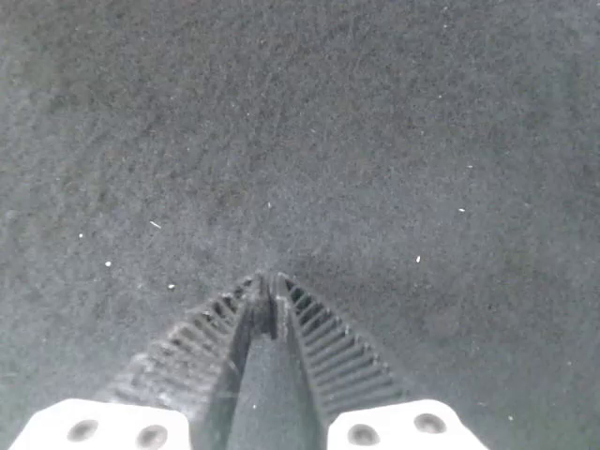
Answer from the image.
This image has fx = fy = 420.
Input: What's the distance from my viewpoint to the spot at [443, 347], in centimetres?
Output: The distance between the lens and the spot at [443, 347] is 13.6 cm.
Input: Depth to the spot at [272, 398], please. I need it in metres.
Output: The camera is separated from the spot at [272, 398] by 0.137 m.
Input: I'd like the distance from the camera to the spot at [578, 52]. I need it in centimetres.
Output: The depth of the spot at [578, 52] is 14.1 cm.
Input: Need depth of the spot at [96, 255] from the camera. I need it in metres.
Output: In this image, the depth of the spot at [96, 255] is roughly 0.144 m.
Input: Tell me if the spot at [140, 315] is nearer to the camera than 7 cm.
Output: no
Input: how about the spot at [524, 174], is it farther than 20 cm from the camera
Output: no
